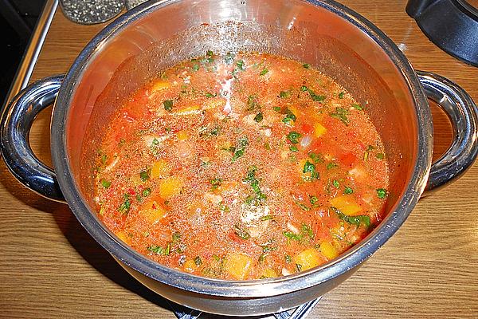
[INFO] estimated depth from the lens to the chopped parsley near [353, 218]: 0.52 m
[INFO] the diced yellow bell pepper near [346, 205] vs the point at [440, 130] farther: The point at [440, 130]
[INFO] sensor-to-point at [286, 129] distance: 0.56 m
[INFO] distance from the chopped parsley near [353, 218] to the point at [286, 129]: 0.08 m
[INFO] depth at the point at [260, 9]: 0.57 m
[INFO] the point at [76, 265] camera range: 0.58 m
